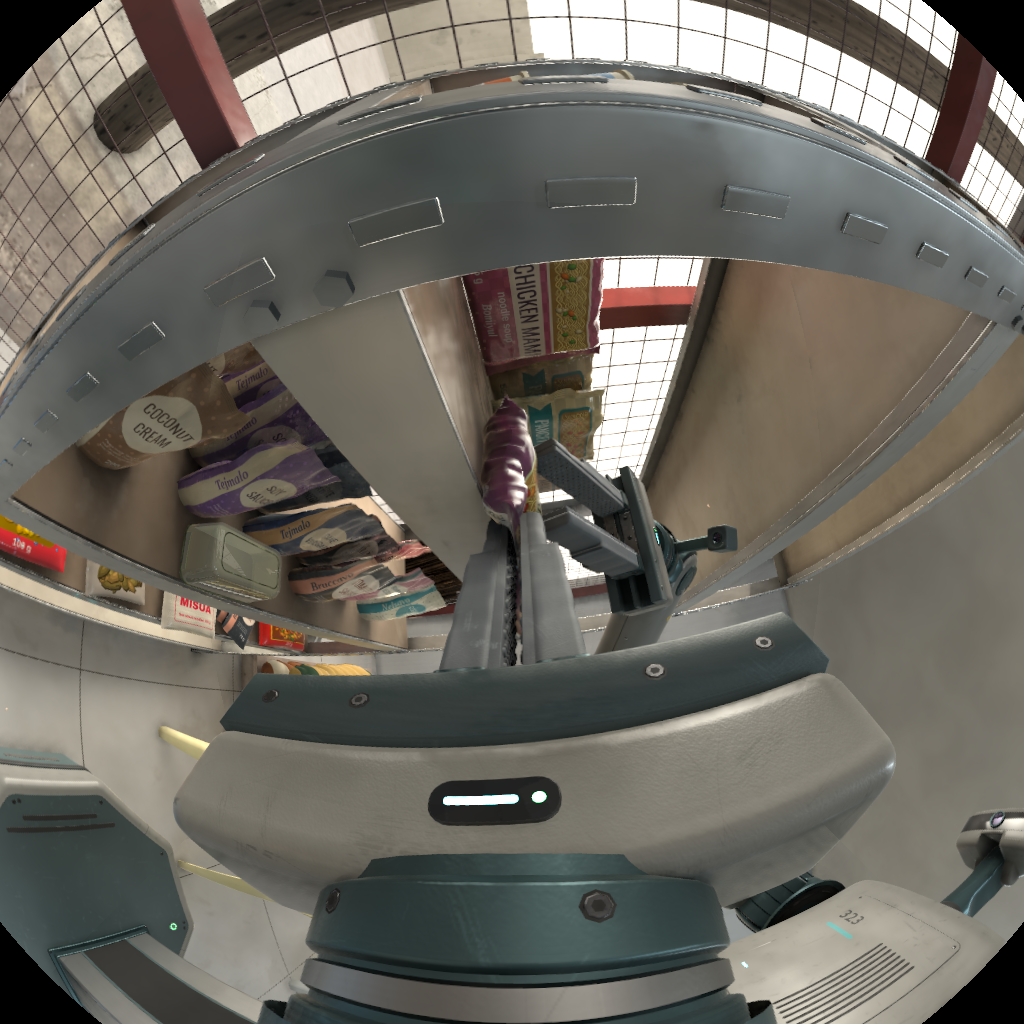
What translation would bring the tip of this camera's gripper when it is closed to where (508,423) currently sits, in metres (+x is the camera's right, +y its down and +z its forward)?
(-0.005, -0.063, 0.015)

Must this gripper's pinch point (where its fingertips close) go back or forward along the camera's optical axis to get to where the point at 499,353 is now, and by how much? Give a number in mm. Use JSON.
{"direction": "forward", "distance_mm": 89}

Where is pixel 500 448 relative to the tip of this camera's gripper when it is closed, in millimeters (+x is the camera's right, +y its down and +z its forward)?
(-9, -44, -9)

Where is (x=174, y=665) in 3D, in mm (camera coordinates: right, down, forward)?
(-987, 449, 796)

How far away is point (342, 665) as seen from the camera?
1.36 meters

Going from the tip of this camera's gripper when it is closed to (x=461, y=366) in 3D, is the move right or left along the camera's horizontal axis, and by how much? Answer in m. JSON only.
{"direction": "left", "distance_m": 0.028}

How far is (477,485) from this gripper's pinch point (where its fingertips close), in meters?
0.04

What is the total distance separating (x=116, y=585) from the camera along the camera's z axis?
1.205 ft

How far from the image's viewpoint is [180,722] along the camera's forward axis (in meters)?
0.75

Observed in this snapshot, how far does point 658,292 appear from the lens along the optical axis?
47.0cm

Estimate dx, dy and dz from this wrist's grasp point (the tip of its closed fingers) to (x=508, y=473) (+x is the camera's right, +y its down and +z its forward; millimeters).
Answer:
(-5, -30, -28)

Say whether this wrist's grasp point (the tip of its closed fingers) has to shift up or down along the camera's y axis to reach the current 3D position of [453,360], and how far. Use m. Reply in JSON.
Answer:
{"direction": "up", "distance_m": 0.078}

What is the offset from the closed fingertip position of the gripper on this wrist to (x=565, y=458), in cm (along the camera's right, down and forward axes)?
(3.2, -4.7, 4.6)

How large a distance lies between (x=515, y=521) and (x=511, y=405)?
109 millimetres

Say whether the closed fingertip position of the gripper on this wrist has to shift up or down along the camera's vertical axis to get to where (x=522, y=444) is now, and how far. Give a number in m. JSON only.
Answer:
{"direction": "up", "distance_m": 0.047}

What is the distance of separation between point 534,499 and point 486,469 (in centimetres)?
3.6

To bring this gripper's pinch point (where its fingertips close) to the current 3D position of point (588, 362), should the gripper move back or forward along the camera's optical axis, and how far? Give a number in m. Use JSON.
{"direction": "forward", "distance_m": 0.138}

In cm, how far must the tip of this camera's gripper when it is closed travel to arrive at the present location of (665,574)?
19.1

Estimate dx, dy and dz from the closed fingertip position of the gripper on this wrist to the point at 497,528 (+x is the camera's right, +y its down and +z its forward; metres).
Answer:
(-0.010, -0.005, -0.022)

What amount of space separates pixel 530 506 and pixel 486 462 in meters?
0.04
